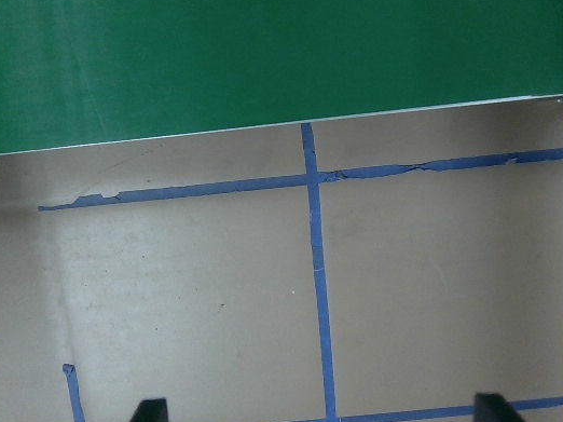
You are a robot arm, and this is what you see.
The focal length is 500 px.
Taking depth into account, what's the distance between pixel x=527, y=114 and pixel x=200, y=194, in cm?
About 30.3 centimetres.
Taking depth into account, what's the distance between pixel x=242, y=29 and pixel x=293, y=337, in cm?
About 28.0 centimetres.
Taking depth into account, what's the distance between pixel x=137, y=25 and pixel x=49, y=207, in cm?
About 19.5 centimetres.
